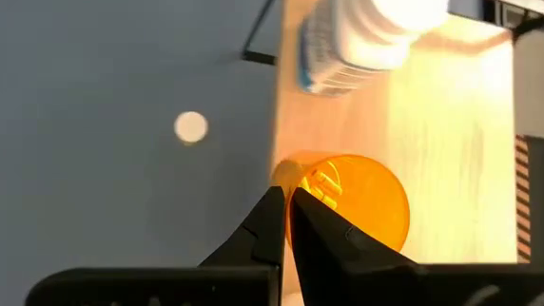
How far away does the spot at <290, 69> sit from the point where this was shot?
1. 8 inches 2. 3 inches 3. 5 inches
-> 1
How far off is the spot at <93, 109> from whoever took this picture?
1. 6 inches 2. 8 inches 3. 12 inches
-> 3
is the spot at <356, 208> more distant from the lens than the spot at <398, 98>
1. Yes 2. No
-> 2
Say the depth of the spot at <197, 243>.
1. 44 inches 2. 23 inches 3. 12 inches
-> 3
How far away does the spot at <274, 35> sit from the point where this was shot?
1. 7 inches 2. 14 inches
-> 2
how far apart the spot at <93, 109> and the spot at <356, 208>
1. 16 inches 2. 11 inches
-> 2
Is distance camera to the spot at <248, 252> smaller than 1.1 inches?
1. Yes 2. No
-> 2
